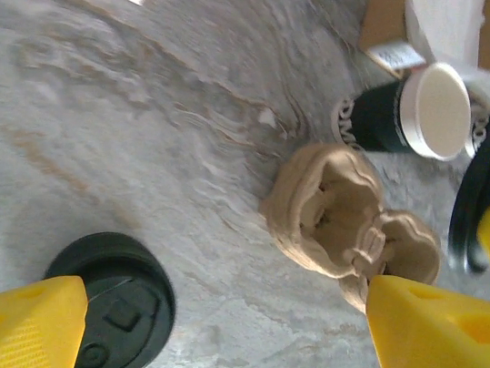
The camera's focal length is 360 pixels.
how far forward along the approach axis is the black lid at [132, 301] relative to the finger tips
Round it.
about 0.10 m
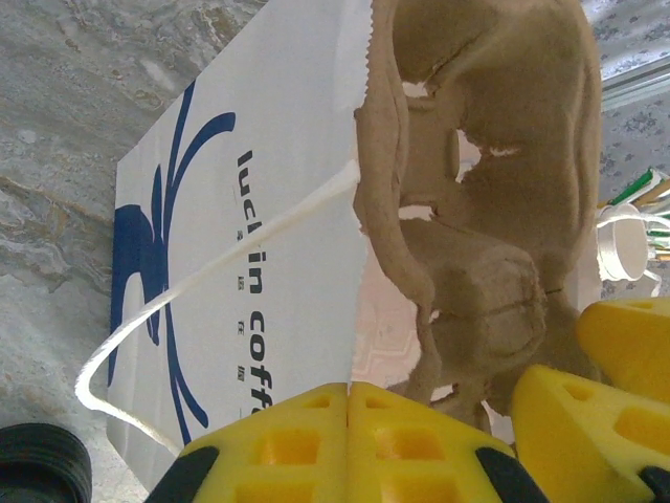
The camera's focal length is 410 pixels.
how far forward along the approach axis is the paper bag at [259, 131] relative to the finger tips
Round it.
about 0.06 m
